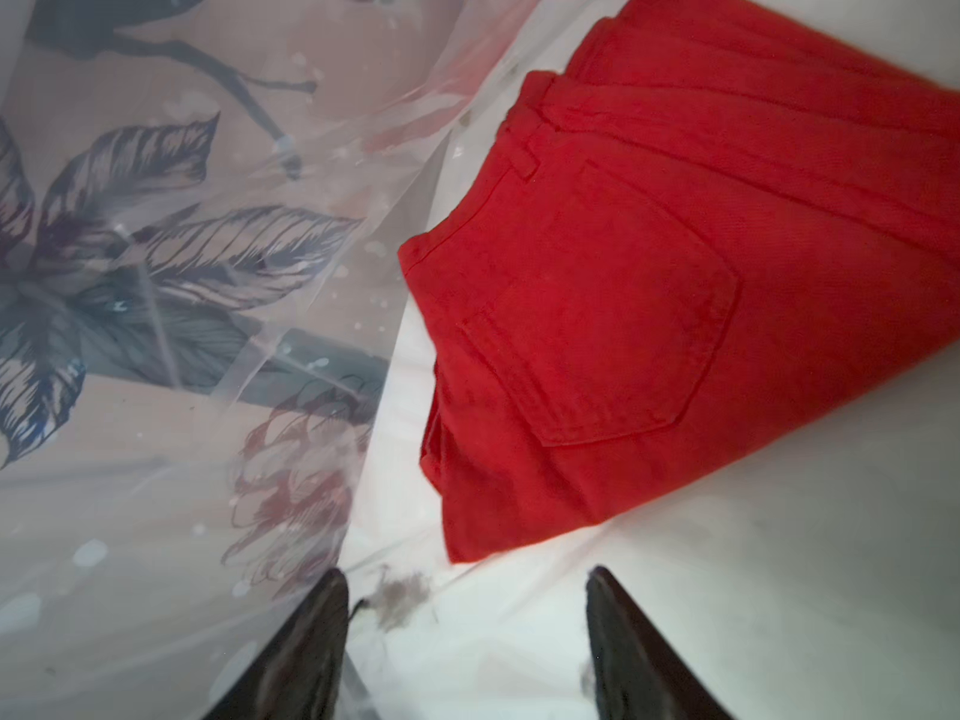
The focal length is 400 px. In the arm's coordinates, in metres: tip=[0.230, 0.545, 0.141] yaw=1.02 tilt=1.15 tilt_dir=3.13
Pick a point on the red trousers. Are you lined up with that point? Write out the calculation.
Red trousers: pixel (720, 238)
Going straight down, the gripper lands at: (693, 575)
Gap right in the image ≈ 0.047 m
Gap up in the image ≈ 0.130 m
Image right, in the arm's axes = (cos(yaw), sin(yaw)) = (cos(1.02), sin(1.02)) = (0.523, 0.852)
Image up, in the arm's axes = (-sin(yaw), cos(yaw)) = (-0.852, 0.523)
Move = gap right × image right + gap up × image up = 0.047 × (0.523, 0.852) + 0.130 × (-0.852, 0.523) = (-0.086, 0.108) m
New position = tip + move = (0.230, 0.545) + (-0.086, 0.108) = (0.144, 0.653) m
Length of the move = √((-0.086)² + 0.108²) = 0.138 m
Lined up (within 0.02 m)? 0.138 ≥ 0.02, so no
